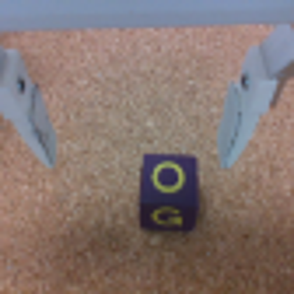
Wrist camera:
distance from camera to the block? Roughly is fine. I'd say 22 centimetres.
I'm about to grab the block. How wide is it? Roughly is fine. Probably around 3 centimetres.
